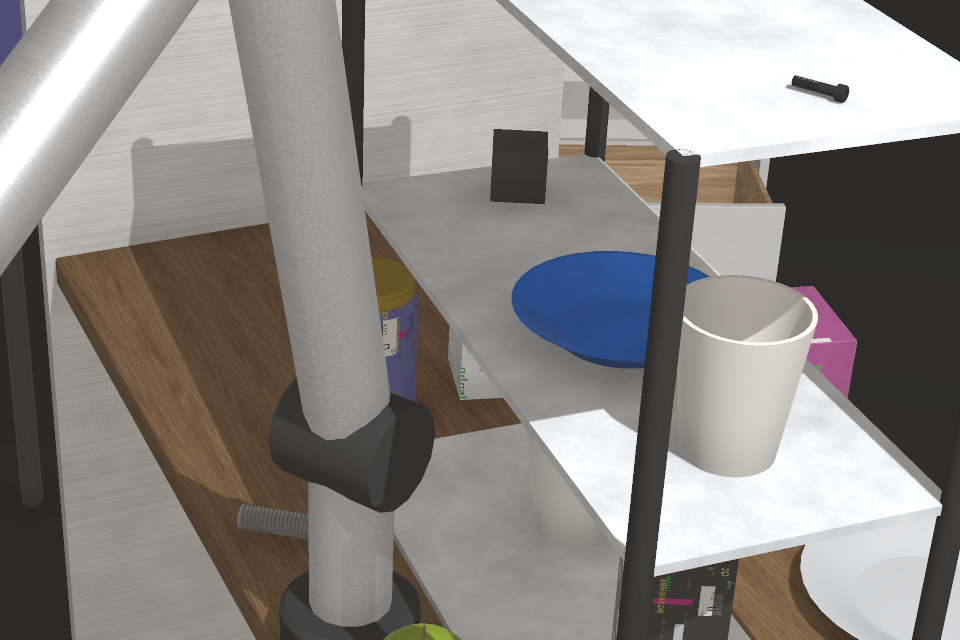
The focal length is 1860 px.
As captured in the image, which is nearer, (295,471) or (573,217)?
(295,471)

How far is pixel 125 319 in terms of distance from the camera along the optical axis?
5.669 ft

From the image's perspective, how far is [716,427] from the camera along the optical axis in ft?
3.53

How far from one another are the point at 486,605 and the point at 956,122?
0.58 m

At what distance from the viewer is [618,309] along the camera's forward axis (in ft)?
4.12

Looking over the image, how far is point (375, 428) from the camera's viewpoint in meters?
1.21

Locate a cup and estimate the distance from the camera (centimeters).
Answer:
[739,376], 105.0 centimeters

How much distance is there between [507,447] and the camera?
1.56 meters

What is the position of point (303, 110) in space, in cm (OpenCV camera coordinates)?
(-10.0, -11.9, 105.6)

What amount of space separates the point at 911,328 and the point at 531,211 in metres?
1.80

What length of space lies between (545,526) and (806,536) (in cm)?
41.3

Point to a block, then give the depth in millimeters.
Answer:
[519, 166], 1385 millimeters

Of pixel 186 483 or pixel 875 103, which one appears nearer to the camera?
pixel 875 103

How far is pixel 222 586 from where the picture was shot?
2.11 m

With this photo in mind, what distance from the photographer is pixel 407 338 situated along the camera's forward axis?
1542 mm

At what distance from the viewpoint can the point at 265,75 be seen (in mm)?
1043

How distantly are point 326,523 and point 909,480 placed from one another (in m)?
0.40

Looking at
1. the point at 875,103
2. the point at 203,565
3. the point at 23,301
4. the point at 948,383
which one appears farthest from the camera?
the point at 948,383

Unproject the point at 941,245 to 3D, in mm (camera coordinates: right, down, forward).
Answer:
(825, -133, 3330)
